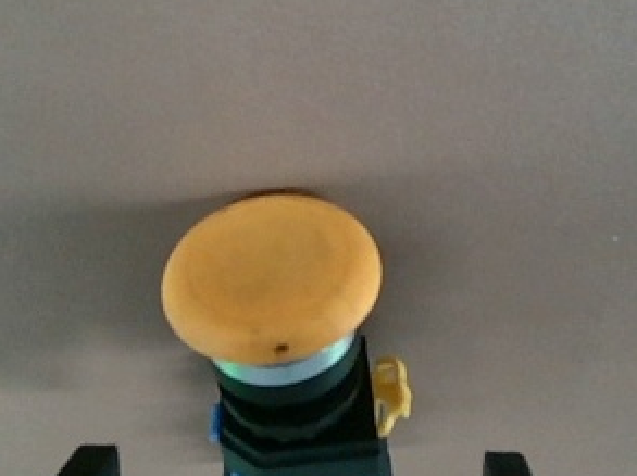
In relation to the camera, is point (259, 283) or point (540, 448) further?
point (540, 448)

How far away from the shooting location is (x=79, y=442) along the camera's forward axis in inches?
8.08

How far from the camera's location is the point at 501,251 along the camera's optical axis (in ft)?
0.570

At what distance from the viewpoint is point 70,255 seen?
16.9 centimetres

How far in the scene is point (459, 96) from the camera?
14.9 cm

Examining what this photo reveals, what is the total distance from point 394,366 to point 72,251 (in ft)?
0.229

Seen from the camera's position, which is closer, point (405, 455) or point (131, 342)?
point (131, 342)

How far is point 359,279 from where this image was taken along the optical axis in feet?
0.482

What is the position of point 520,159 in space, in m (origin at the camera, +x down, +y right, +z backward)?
(-0.015, 0.039, -0.159)

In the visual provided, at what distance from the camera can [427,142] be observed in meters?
0.155

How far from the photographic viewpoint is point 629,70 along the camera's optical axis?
0.484 feet

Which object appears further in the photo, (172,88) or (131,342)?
(131,342)

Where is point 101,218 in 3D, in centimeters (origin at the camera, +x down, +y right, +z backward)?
(-0.4, -4.1, -16.3)

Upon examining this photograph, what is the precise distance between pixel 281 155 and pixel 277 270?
2.2 centimetres

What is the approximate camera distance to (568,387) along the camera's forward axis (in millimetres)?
203

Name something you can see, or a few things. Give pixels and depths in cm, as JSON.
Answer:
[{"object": "button", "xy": [277, 285], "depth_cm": 14.6}]

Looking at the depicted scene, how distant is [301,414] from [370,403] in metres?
0.016

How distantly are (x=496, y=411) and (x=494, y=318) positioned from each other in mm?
33
